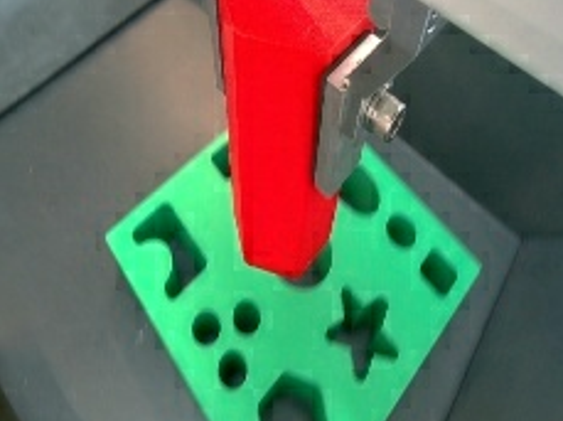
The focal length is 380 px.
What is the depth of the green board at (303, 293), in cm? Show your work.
True size: about 23.0 cm
Opposite edges: (192, 391), (414, 197)
Size in pixels = sqrt((414 - 192)^2 + (391 - 197)^2) = 295 px
Depth = focal length * true size / size in pixels = 380 * 23.0 / 295 = 29.6 cm
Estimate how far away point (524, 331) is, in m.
0.327
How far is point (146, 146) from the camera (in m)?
0.427
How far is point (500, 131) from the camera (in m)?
0.369
